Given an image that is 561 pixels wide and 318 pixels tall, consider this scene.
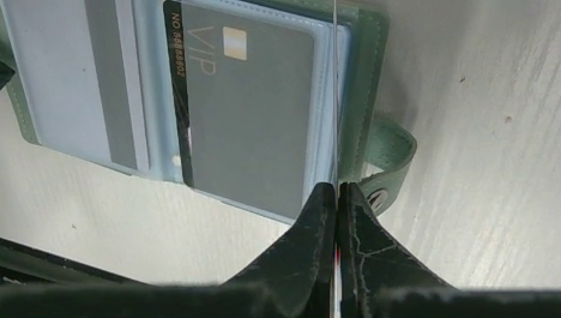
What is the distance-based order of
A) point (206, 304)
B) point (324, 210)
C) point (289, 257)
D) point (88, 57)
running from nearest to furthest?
1. point (206, 304)
2. point (289, 257)
3. point (324, 210)
4. point (88, 57)

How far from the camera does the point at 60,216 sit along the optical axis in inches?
11.82

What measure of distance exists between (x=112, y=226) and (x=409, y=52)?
0.633ft

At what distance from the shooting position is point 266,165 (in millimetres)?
205

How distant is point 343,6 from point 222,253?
0.151 metres

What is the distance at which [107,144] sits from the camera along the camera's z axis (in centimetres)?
23.6

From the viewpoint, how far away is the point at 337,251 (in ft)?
0.324

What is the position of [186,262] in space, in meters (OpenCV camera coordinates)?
(-0.049, 0.054, 0.285)

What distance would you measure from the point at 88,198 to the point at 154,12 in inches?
5.09

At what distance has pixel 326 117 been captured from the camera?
182mm

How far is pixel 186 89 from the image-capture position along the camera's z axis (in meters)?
0.199

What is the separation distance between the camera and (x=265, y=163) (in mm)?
205

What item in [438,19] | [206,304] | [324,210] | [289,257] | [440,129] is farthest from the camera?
[440,129]

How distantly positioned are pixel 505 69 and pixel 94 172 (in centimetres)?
19.7

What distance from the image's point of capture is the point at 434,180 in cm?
19.3

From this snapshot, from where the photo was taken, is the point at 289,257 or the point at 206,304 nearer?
the point at 206,304

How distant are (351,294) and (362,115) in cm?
11.7

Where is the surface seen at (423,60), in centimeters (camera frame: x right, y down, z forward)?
(4.7, -3.2, 16.5)

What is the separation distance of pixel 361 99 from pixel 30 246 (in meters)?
0.244

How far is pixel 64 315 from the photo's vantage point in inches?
1.39

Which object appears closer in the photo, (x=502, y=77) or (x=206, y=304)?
(x=206, y=304)

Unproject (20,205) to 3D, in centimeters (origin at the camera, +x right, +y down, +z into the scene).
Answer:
(-14.3, 2.6, 30.8)

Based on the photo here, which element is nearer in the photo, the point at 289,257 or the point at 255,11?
the point at 289,257
